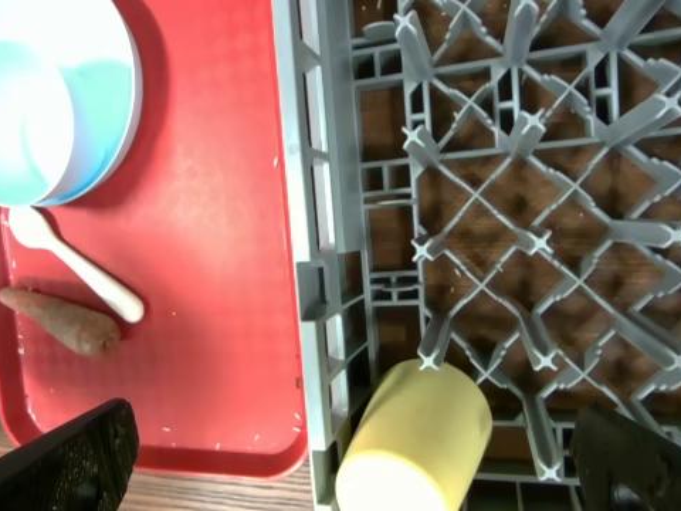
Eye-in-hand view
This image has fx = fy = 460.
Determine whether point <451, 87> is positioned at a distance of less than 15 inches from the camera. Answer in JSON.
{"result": true}
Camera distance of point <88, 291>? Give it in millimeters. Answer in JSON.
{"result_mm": 388}
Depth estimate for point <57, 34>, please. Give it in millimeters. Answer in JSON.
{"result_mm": 364}
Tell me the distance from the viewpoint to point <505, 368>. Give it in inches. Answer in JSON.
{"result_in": 11.4}
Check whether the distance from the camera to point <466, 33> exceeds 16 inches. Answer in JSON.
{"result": false}
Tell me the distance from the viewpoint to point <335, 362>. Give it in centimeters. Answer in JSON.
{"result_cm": 25.2}
